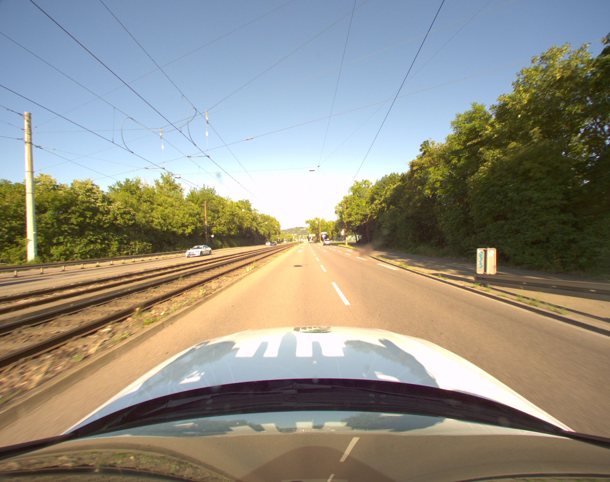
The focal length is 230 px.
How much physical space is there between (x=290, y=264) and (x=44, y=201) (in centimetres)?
2353

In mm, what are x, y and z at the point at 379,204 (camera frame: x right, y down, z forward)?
(10490, -5157, 33901)

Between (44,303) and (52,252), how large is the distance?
2013 centimetres

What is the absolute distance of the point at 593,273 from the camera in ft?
23.3

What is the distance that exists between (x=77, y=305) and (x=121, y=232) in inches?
1097

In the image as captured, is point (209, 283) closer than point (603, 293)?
No

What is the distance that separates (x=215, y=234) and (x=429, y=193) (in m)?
54.8

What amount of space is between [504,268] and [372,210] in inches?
1322

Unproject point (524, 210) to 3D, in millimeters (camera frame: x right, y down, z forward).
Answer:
(8529, -1136, 9030)

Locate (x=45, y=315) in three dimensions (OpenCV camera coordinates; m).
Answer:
(-5.19, 1.47, 4.49)

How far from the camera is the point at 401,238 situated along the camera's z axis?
24.1 meters

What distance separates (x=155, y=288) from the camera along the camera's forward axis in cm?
729

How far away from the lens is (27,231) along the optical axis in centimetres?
1846

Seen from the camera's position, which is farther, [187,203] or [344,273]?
[187,203]

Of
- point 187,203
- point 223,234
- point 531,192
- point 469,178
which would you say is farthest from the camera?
point 223,234

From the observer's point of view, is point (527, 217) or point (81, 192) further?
point (81, 192)

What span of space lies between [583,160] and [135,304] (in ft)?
60.3

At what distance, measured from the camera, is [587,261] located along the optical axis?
7.40 m

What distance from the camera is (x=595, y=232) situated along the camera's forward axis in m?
7.23

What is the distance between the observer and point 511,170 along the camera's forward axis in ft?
32.2

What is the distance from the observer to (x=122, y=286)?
7.19 m

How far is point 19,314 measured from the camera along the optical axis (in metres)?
4.49

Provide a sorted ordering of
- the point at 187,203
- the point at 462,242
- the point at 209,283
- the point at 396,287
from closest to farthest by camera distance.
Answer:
the point at 396,287 < the point at 209,283 < the point at 462,242 < the point at 187,203
